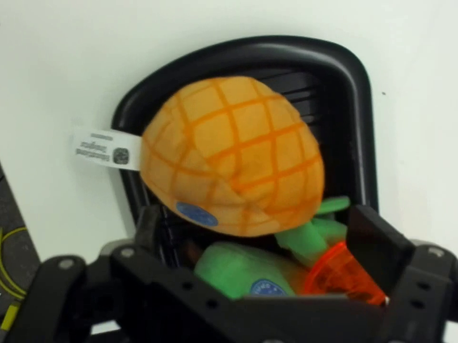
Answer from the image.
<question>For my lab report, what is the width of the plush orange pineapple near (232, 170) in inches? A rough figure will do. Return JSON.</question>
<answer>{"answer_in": 3}</answer>
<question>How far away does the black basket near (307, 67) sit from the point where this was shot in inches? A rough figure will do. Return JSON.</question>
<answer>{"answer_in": 8}</answer>
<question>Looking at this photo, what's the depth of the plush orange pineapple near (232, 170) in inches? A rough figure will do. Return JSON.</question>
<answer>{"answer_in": 6}</answer>
